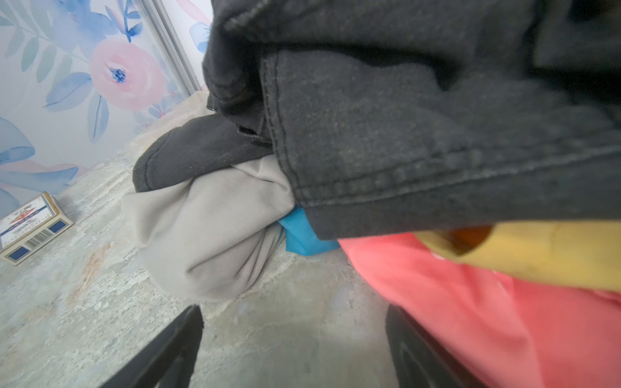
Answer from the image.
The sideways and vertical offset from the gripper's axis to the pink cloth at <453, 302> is 6.9 cm to the right and 0.7 cm up.
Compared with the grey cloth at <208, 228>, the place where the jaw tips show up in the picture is lower.
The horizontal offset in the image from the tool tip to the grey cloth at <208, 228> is 5.4 cm to the left.
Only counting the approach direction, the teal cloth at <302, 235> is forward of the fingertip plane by 6.1 cm.
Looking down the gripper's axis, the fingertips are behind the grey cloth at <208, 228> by 5.5 cm.
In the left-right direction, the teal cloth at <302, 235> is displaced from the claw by 0.8 cm to the right.
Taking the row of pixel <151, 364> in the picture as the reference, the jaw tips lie above it.
